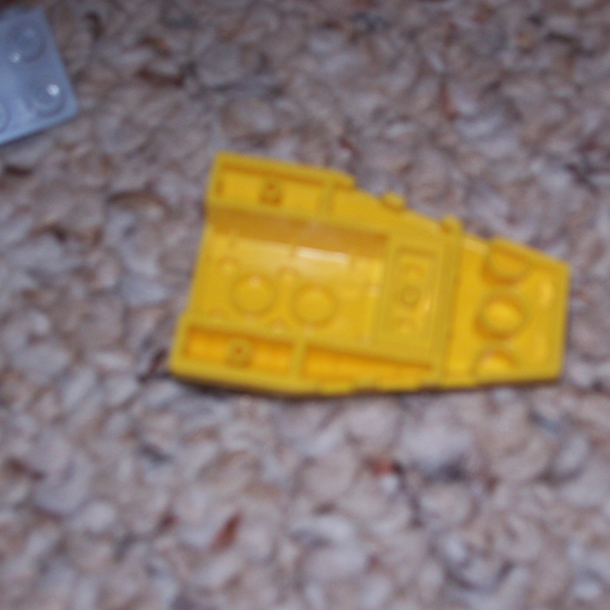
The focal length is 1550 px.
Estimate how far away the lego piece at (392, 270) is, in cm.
20.3
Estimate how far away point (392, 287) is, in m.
0.198
